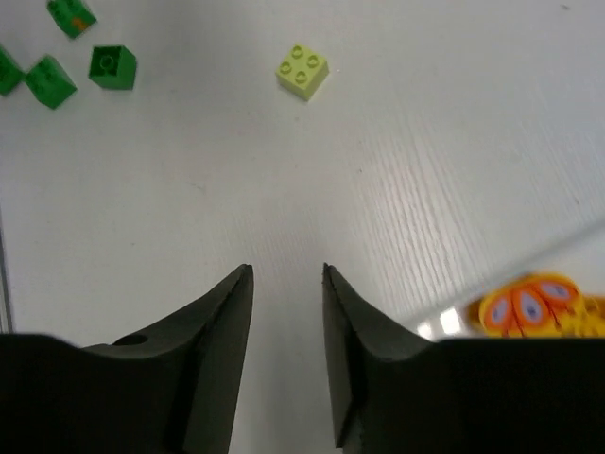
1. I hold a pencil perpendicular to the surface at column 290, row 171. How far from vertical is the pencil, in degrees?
about 0 degrees
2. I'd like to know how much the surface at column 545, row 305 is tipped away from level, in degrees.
about 1 degree
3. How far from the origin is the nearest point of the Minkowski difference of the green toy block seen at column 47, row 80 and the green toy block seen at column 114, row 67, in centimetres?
about 2.8 centimetres
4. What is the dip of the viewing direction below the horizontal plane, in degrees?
about 76 degrees
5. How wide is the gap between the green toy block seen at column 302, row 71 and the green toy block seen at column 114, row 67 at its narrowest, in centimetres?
about 14.1 centimetres
